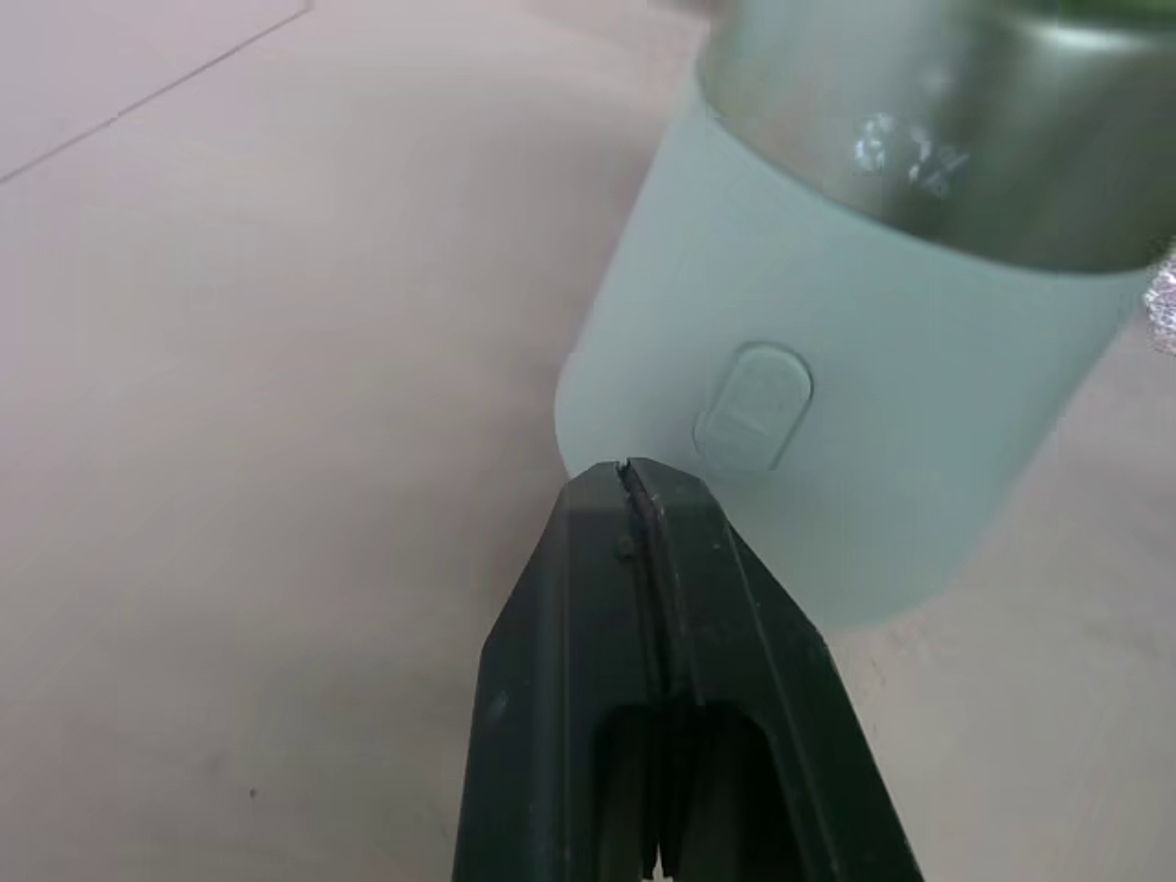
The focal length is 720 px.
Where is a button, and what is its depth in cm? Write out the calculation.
Pixel: (765, 390)
Endpoints: (724, 467), (786, 352)
Size in pixels = √((786 - 724)² + (467 - 352)²) = 131 px
True size ≈ 1.7 cm
Distance from the camera = focal length × true size / size in pixels = 720 × 1.7 / 131 = 9.3 cm
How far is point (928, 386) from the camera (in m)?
0.09
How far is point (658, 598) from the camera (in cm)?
6.6
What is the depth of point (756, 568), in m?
0.07
